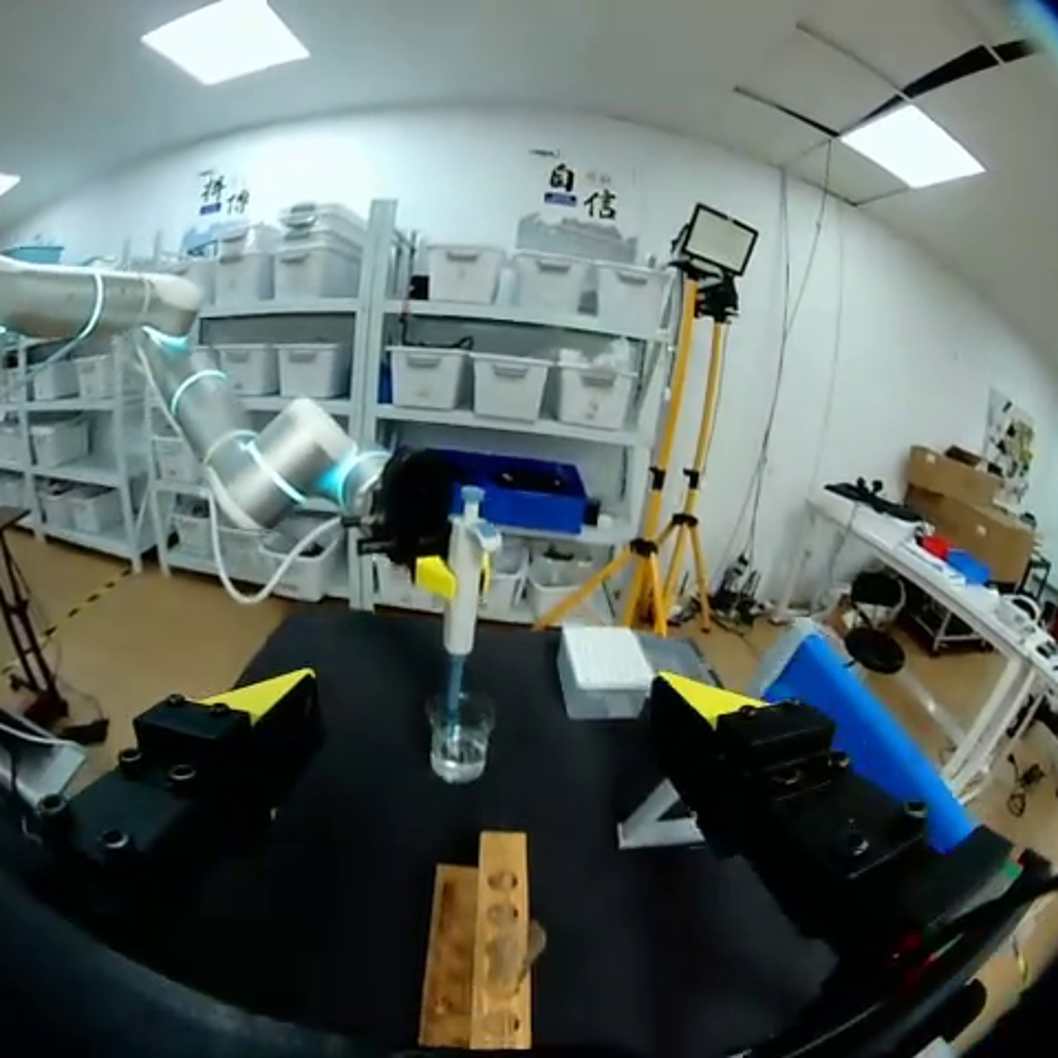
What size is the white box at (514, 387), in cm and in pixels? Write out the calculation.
Actual span ≈ 25.5 cm
Edges: (474, 383), (544, 390)
Span in the image = √((544 - 474)² + (390 - 383)²) = 70 px
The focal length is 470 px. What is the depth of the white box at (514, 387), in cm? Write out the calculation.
Distance = focal length × actual span / span in the image = 470 × 25.5 / 70 = 171.2 cm
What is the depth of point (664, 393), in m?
1.606
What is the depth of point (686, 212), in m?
1.878
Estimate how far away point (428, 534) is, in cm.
44.3
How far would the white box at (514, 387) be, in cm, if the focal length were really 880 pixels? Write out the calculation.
Distance = focal length × actual span / span in the image = 880 × 25.5 / 70 = 320.6 cm
